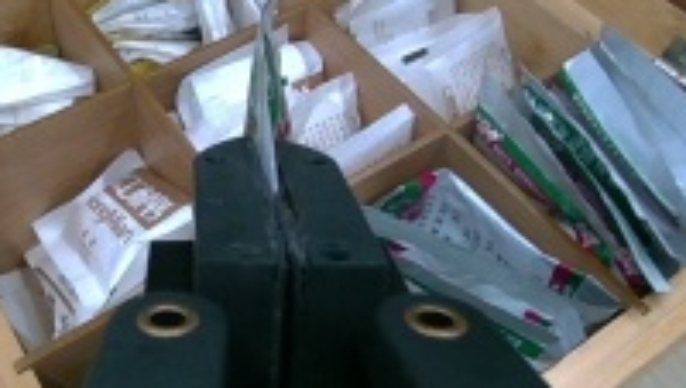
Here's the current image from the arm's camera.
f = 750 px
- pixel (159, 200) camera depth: 22.4 cm
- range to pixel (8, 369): 17.0 cm
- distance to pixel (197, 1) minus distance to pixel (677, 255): 5.4 cm
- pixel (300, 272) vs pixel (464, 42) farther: pixel (464, 42)
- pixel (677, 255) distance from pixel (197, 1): 17.0 cm
